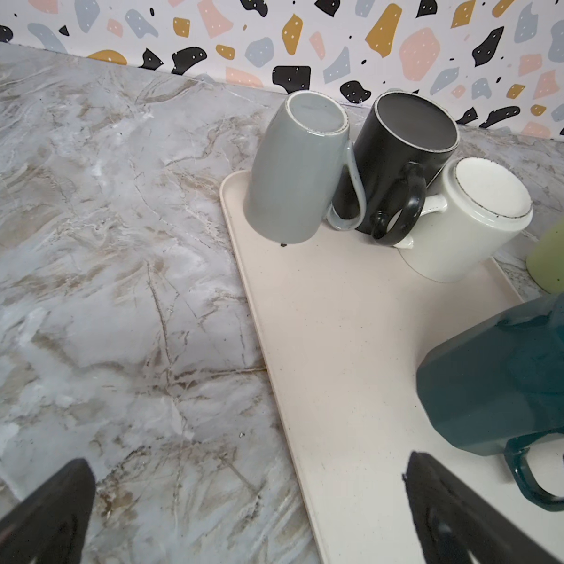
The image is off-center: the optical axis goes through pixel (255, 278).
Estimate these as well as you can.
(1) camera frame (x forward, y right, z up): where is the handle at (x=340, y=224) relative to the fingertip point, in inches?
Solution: [8.6, 3.4, 4.5]
